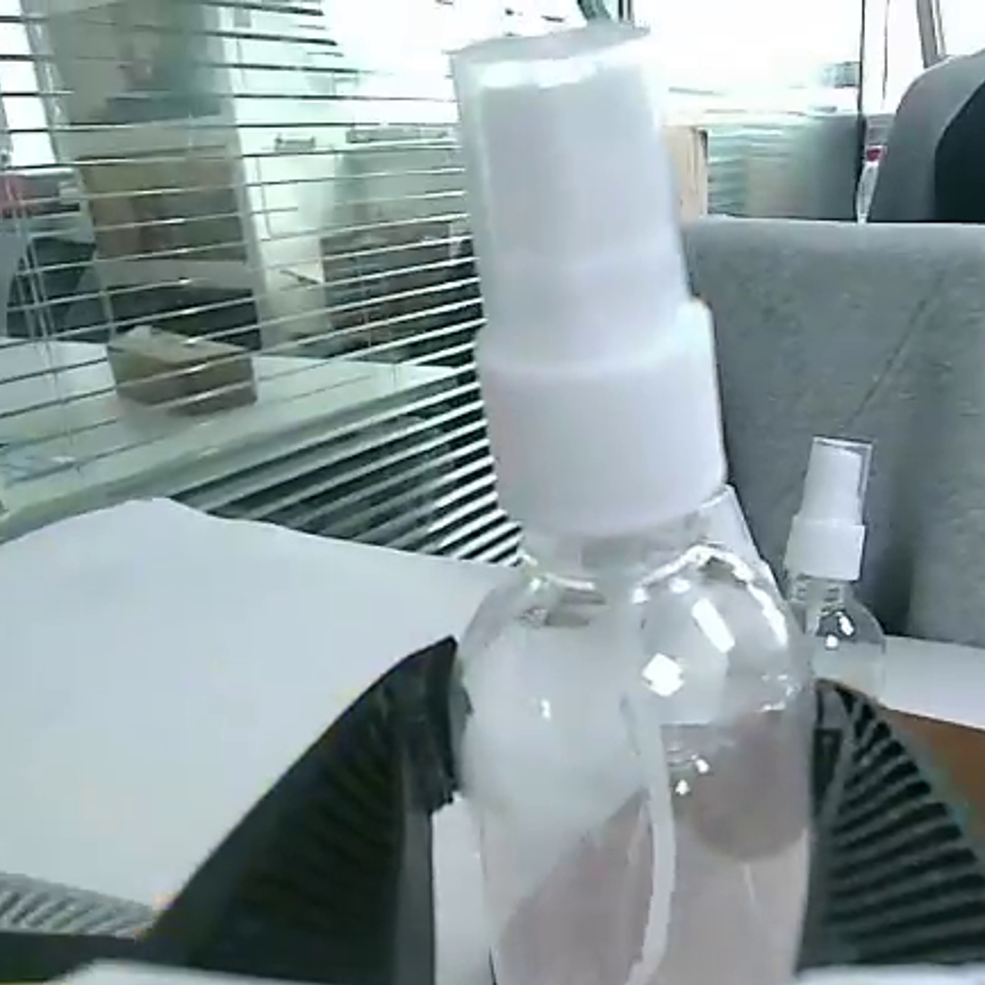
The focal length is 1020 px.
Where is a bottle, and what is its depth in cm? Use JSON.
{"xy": [824, 544], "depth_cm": 30.3}
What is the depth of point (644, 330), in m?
0.095
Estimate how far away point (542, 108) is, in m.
0.088
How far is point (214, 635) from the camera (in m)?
0.578
